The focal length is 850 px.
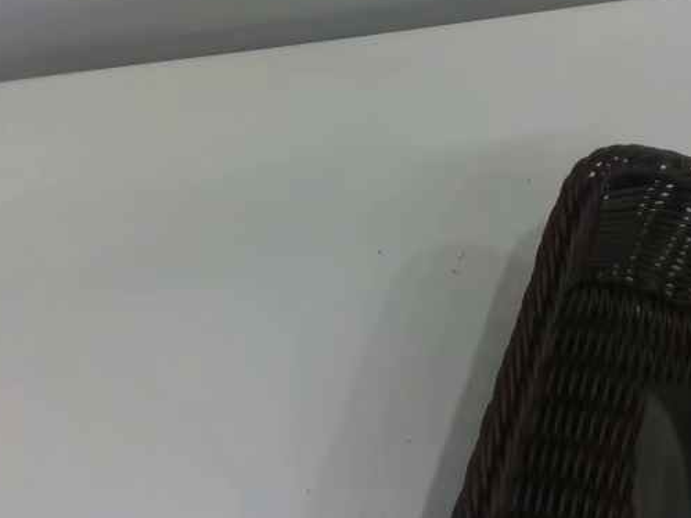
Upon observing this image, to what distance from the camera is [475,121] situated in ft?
1.778

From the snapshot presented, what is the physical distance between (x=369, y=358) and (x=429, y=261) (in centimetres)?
7.0

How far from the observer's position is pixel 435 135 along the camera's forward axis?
1.764ft

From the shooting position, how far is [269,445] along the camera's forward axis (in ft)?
1.511

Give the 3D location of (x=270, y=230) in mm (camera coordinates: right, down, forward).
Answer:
(-45, -17, 512)

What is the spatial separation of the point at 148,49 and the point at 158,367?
0.254m

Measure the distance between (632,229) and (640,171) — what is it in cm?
4.8

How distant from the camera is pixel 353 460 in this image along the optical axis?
45.7 centimetres

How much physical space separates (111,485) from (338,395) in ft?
0.415

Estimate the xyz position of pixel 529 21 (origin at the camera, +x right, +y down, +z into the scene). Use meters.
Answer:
(0.126, -0.163, 0.576)

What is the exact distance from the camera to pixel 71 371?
0.478m

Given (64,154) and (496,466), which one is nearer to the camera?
(496,466)

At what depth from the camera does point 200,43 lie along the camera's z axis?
2.034 feet

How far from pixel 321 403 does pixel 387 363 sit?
0.140 ft

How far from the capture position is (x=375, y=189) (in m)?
0.522

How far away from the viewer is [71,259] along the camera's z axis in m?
0.506

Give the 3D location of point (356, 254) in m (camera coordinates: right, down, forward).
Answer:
(0.007, -0.003, 0.505)

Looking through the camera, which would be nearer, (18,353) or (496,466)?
(496,466)

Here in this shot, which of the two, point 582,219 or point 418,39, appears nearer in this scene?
point 582,219

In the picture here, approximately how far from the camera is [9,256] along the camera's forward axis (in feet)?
1.662

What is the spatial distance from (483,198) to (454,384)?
120 millimetres
